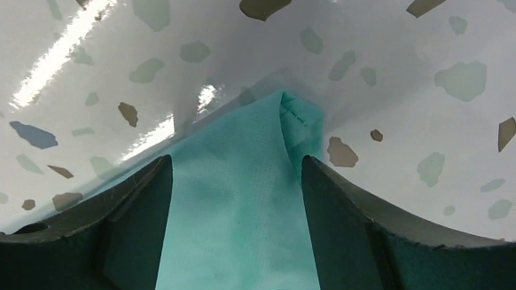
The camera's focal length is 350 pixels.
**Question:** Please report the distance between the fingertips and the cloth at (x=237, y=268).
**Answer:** Approx. 7.2 centimetres

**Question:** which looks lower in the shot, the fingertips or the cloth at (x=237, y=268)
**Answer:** The cloth at (x=237, y=268)

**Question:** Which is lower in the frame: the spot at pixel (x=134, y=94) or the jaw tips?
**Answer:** The jaw tips

